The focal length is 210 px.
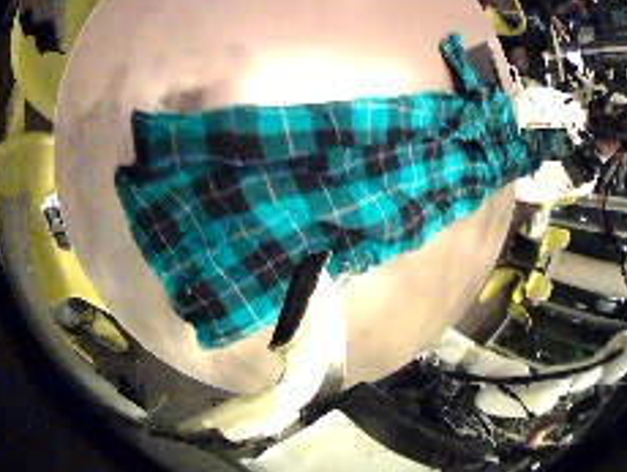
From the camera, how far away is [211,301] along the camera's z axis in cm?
20.6

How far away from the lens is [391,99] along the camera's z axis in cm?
17.4

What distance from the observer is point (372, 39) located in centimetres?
15.3

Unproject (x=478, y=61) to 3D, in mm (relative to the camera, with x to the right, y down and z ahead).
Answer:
(311, -301, 206)

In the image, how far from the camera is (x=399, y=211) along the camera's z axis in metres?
0.197

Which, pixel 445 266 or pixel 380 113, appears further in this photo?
pixel 445 266

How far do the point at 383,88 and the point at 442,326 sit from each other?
53.7 cm

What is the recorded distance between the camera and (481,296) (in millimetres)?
2347

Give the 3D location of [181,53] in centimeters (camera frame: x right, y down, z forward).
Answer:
(-13.1, -14.0, 12.0)

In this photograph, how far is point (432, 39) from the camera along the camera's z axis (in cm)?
16.9

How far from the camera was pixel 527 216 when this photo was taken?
2288 millimetres

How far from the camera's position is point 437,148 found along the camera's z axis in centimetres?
22.2

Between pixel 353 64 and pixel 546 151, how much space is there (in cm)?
95.2

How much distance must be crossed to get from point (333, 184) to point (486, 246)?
0.474 metres

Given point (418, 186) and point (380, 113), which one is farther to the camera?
point (418, 186)

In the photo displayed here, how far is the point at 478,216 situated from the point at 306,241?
371 millimetres

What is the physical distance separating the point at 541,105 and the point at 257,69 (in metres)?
1.049

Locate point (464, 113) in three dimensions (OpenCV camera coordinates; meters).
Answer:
(0.198, -0.145, 0.188)

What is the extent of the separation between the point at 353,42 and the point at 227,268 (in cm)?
26.6

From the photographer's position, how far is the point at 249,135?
0.426ft

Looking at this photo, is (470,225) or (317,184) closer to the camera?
(317,184)
